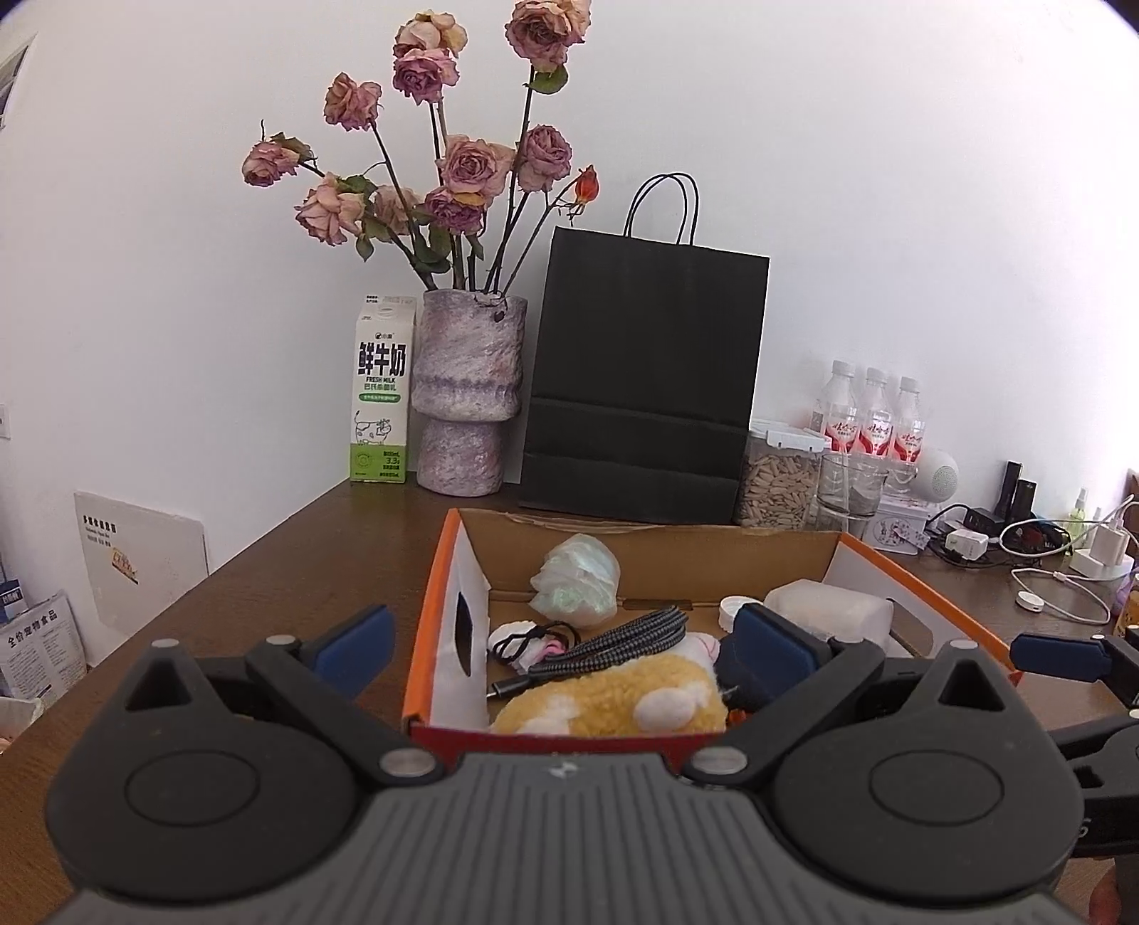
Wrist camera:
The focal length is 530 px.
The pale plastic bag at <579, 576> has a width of 57 mm.
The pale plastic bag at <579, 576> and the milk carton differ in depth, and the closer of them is the pale plastic bag.
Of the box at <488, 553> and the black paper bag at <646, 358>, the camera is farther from the black paper bag.
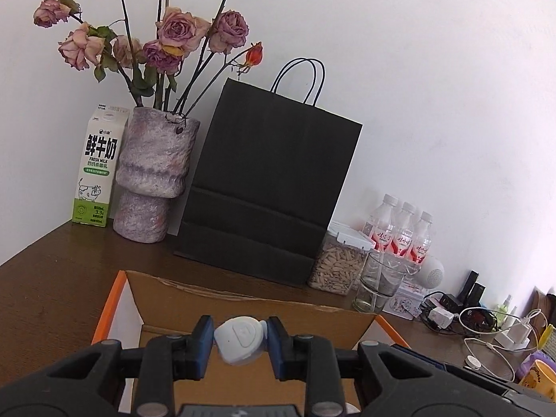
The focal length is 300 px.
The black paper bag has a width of 249 mm.
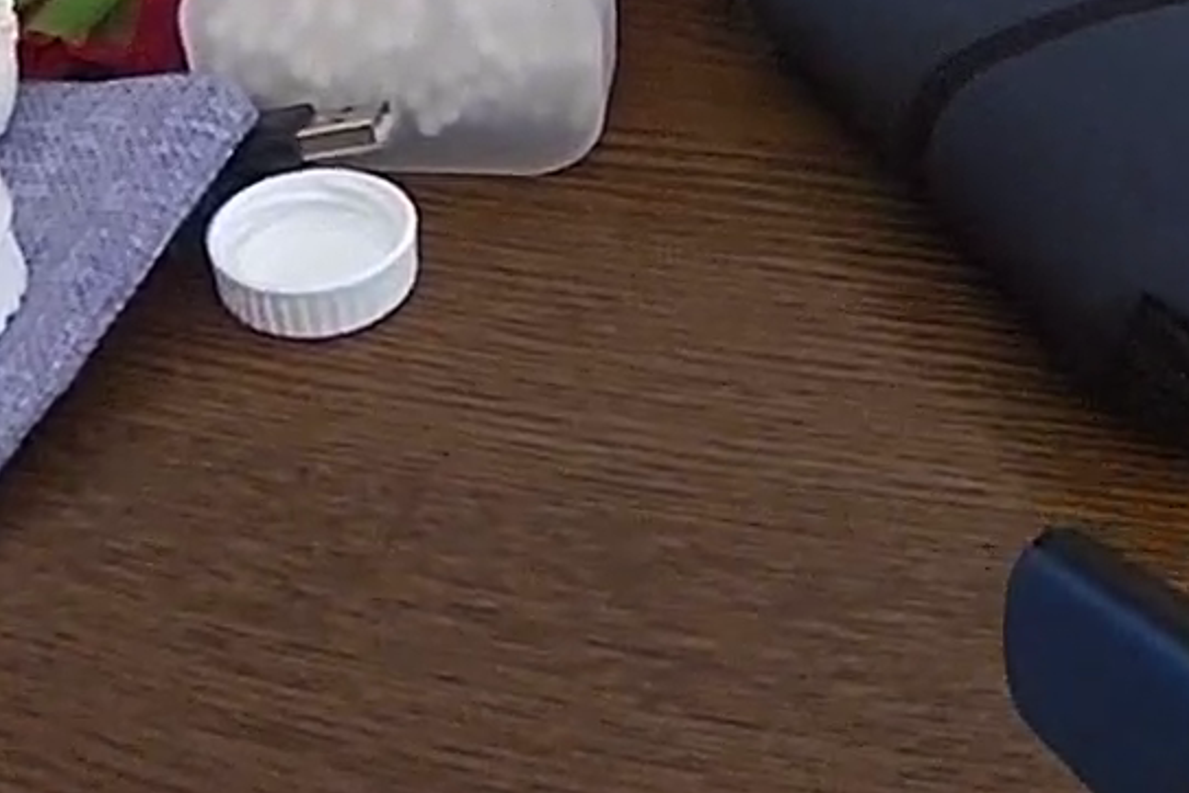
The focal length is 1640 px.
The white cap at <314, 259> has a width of 30 mm.
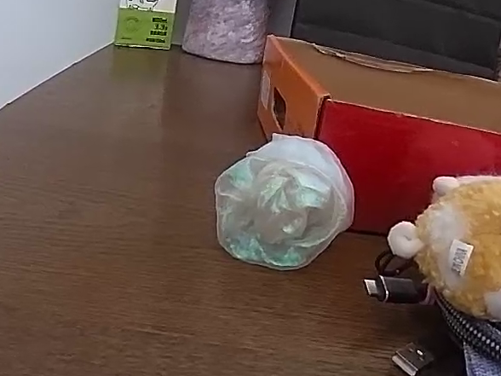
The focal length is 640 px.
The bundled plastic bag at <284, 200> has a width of 67 mm.
